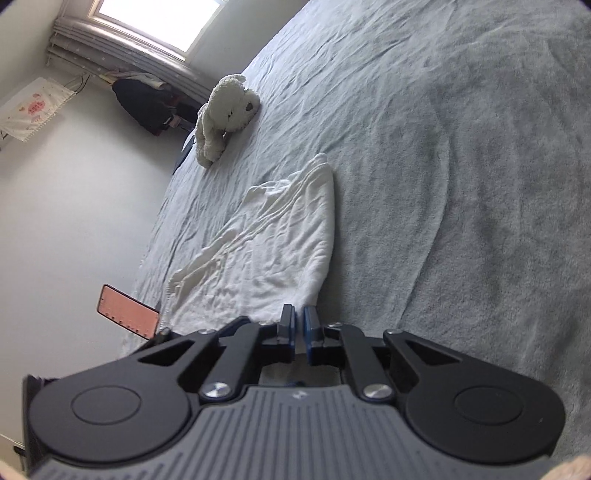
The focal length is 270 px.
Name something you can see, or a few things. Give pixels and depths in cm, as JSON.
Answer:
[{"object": "grey textured bedspread", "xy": [461, 155], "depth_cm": 13.5}, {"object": "orange screen", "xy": [127, 312], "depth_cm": 51.7}]

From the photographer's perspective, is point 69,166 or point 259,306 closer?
point 259,306

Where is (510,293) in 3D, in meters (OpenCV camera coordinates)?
(0.093, 0.021, 0.092)

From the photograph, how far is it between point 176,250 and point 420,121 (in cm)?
58.3

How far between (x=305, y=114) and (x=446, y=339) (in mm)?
323

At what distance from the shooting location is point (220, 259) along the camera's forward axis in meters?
0.33

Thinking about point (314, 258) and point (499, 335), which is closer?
point (499, 335)

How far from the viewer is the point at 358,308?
16.0cm

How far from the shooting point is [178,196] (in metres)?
1.02

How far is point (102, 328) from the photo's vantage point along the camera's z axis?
4.548 feet

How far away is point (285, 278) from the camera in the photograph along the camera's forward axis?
0.21 m

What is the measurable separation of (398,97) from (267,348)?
0.699ft

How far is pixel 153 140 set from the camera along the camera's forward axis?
88.03 inches

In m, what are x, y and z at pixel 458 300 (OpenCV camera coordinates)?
(0.076, 0.026, 0.112)

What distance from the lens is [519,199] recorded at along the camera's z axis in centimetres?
9.9

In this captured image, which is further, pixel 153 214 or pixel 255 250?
pixel 153 214

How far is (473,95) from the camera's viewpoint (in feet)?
0.45

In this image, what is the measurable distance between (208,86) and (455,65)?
102.07 inches
